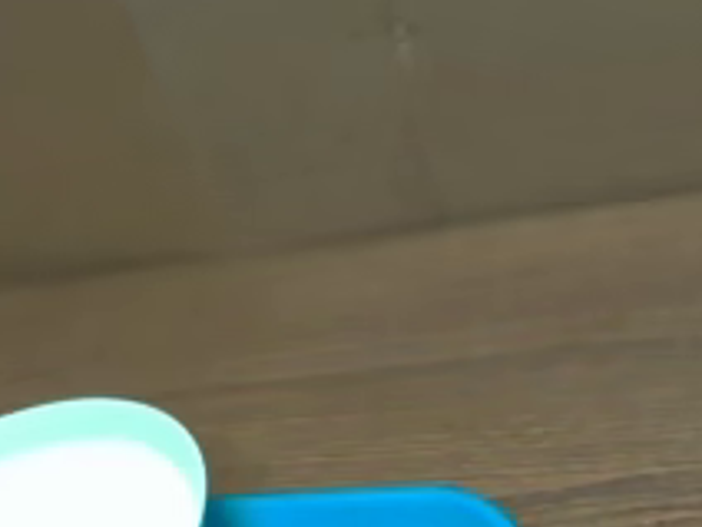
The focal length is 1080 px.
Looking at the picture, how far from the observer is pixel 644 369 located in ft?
1.483

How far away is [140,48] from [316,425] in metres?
0.277

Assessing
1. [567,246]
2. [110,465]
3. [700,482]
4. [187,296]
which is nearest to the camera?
[700,482]

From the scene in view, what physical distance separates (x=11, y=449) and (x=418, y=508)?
0.630ft

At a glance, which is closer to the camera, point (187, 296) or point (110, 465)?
point (110, 465)

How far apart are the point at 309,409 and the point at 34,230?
1.072 ft

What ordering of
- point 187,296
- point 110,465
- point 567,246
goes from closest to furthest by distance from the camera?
point 110,465 < point 567,246 < point 187,296

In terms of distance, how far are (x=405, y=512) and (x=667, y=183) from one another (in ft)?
0.932

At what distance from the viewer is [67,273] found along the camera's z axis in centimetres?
75.9

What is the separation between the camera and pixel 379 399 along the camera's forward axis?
492mm

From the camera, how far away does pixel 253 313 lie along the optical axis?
2.022 ft

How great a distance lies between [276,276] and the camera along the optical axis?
2.136 feet

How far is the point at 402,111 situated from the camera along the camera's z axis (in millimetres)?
617

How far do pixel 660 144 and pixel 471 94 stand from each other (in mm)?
108

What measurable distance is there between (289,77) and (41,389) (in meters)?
0.223

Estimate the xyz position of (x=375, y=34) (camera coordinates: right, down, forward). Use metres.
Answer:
(0.015, -0.127, 0.598)

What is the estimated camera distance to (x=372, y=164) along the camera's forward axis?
0.642m

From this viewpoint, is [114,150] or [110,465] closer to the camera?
[110,465]

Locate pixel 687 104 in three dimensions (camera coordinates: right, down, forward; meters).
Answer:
(0.181, -0.085, 0.564)

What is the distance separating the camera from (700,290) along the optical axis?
498mm

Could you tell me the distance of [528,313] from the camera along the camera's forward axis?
1.724 feet

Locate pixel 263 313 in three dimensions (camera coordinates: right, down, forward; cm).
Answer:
(-4.8, 2.8, 61.2)

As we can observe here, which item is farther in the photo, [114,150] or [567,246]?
[114,150]
